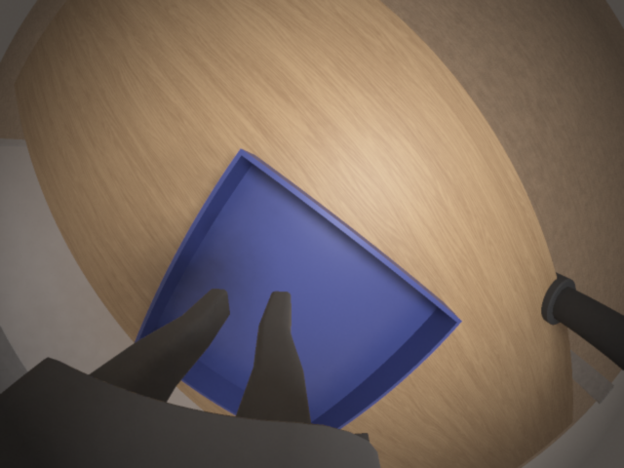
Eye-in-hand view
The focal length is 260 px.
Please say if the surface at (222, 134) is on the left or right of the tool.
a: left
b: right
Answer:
a
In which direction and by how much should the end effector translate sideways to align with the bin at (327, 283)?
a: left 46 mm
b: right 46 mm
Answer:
b
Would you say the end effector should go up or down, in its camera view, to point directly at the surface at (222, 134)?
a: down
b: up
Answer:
b
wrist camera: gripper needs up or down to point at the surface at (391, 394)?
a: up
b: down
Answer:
b
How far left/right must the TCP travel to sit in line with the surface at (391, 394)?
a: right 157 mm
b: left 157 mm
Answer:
a
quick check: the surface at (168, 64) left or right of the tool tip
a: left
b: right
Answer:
a
